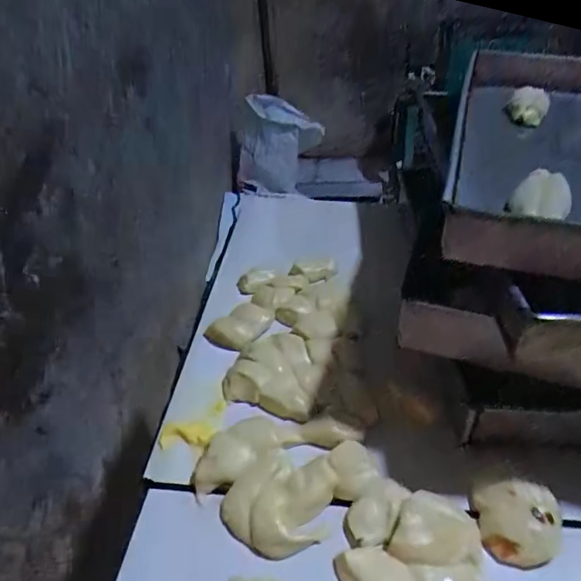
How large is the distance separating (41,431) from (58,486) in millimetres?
114

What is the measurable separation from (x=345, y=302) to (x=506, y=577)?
0.968 feet

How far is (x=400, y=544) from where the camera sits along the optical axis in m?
0.34

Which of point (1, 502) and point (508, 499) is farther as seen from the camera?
point (1, 502)

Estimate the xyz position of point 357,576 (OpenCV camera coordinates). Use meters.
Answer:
(0.045, 0.192, 0.330)

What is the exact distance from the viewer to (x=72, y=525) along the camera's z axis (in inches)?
35.40

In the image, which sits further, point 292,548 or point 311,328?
point 311,328

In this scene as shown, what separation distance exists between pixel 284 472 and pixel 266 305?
0.21 metres

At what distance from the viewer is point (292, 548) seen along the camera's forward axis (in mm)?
355

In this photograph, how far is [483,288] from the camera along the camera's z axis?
0.35 meters

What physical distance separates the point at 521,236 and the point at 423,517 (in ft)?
0.69

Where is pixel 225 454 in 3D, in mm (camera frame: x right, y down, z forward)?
(-54, 135, 404)

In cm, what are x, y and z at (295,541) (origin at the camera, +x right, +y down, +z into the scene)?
(0.3, 18.2, 35.4)

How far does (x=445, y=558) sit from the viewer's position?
1.110 ft

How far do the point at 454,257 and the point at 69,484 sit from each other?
2.784 feet

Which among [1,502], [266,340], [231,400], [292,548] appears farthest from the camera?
[1,502]

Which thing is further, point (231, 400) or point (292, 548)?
point (231, 400)

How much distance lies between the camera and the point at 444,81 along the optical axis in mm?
571

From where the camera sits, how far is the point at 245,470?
1.297 ft

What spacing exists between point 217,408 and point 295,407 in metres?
0.07

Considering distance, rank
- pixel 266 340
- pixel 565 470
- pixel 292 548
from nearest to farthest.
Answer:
pixel 292 548, pixel 565 470, pixel 266 340

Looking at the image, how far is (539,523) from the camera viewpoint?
1.159ft

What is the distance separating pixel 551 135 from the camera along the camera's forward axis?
22.05 inches
